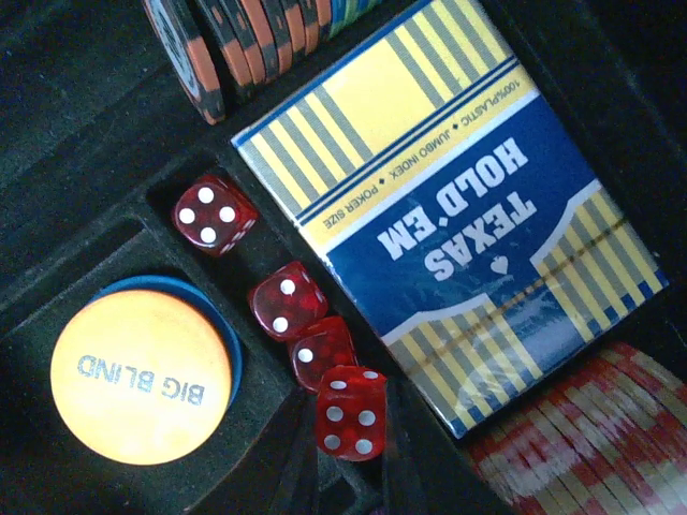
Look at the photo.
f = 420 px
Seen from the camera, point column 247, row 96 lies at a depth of 9.7 centimetres.
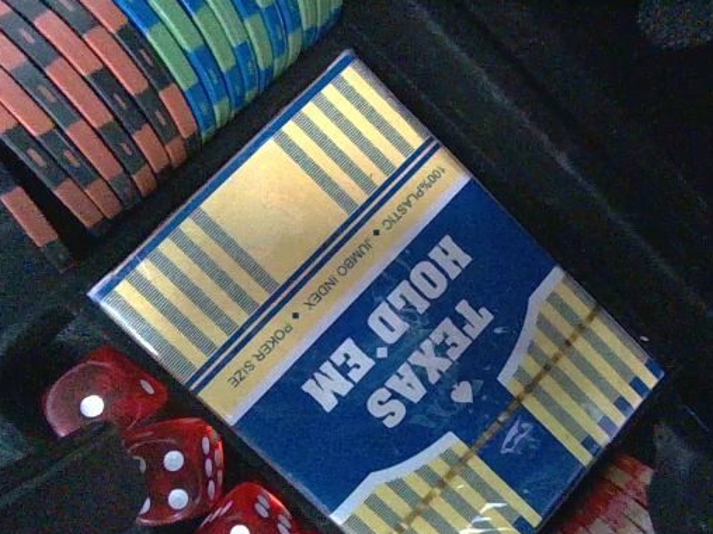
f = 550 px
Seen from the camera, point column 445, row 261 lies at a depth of 10.3 centimetres.
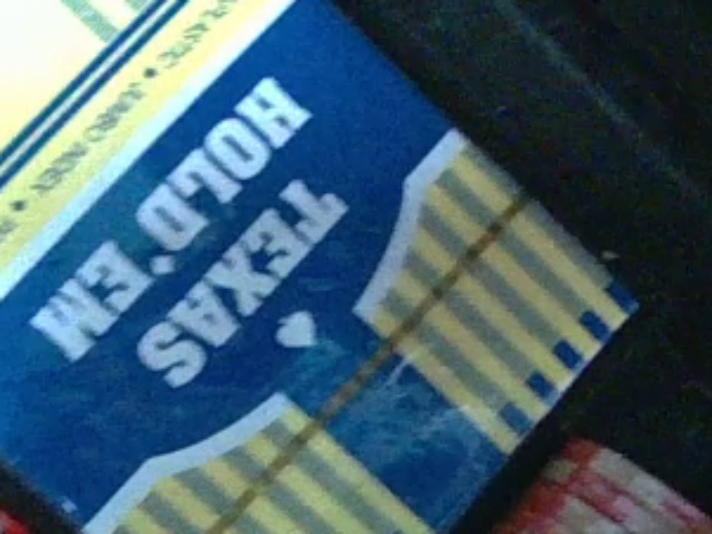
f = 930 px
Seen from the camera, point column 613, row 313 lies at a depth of 11.5 centimetres.
